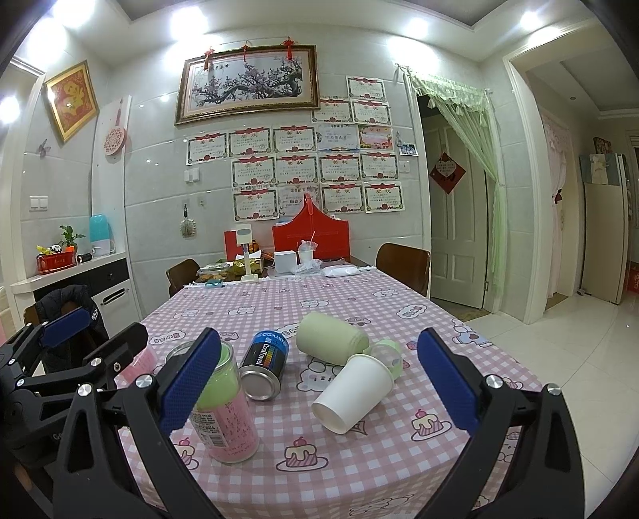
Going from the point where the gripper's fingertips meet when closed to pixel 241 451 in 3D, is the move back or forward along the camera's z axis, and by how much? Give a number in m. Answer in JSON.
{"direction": "forward", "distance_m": 0.065}

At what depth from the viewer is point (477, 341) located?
1.281ft

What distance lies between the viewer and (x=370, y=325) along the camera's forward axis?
1.749 ft

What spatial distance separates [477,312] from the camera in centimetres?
204.4

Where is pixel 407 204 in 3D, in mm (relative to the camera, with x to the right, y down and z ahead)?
(614, -388, 1593)

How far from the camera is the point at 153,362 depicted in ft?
1.147

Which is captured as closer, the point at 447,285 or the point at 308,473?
the point at 308,473

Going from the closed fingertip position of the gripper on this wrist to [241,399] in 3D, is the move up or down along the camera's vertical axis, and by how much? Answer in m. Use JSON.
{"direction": "down", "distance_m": 0.097}

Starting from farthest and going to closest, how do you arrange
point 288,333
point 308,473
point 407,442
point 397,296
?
point 397,296
point 288,333
point 407,442
point 308,473

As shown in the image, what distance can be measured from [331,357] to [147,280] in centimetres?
159.6

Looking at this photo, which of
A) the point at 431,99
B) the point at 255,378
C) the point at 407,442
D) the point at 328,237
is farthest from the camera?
the point at 431,99

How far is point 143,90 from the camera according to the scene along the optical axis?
3.792 feet

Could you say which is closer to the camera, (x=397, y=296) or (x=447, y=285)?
(x=397, y=296)

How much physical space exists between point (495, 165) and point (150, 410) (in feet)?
7.909

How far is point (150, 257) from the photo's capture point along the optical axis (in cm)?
140.1

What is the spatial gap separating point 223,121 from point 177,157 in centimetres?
37.7

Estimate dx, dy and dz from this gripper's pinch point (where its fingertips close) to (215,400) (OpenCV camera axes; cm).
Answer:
(-9.1, 8.5, 4.9)

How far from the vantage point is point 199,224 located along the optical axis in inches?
55.92

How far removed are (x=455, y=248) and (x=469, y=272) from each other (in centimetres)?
29.0

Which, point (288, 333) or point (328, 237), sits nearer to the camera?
point (288, 333)

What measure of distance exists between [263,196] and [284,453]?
1.411m

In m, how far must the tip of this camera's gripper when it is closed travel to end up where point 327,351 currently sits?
0.268

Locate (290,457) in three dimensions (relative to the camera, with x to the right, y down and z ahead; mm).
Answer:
(-30, 216, 208)

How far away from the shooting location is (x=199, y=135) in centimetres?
131.8

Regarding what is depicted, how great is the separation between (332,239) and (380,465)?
120.6cm

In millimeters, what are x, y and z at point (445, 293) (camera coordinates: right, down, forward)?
(1397, 355, 2427)

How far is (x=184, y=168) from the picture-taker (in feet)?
4.402
